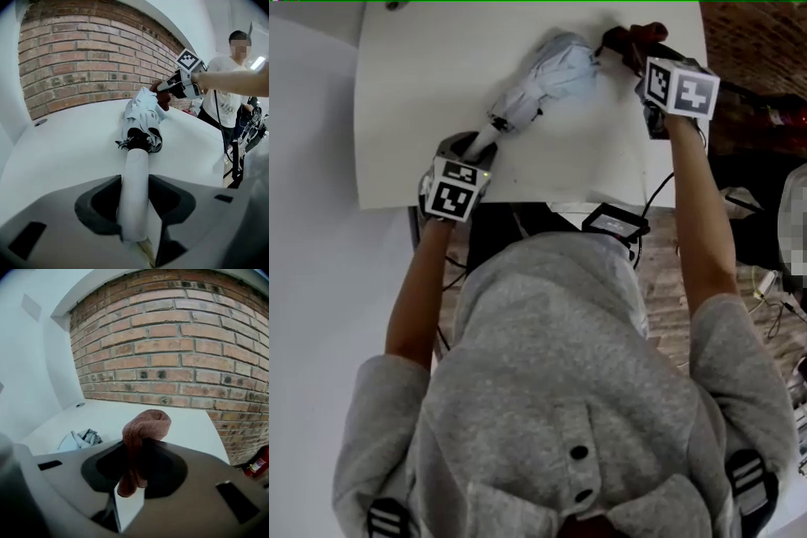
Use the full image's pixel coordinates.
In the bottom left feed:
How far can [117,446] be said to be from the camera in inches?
3.26

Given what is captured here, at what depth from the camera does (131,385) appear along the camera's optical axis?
0.39 meters

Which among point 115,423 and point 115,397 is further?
point 115,397

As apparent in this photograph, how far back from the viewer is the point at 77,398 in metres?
0.56

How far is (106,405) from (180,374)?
41.3 cm

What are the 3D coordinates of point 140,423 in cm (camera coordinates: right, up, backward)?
(0.8, -2.5, -10.0)

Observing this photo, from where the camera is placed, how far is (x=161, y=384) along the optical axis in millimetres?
335

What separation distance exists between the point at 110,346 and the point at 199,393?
470 mm

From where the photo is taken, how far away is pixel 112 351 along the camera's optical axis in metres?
0.34

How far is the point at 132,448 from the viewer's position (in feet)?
0.30

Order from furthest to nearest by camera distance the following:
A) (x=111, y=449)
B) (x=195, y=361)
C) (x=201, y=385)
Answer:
(x=201, y=385)
(x=195, y=361)
(x=111, y=449)

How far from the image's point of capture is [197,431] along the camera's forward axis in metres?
0.23

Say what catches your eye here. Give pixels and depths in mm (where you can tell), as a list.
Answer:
- umbrella (79,440)
- brick wall (193,353): 231 mm
- reddish-brown cloth (143,437): 98 mm
- red fire extinguisher (261,460)

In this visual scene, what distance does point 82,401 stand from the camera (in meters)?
0.55

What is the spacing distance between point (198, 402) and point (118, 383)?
0.41 meters

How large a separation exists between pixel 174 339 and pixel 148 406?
0.32 meters

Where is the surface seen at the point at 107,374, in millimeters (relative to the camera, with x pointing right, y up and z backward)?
(-150, 165, -411)

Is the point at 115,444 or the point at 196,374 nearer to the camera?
the point at 115,444
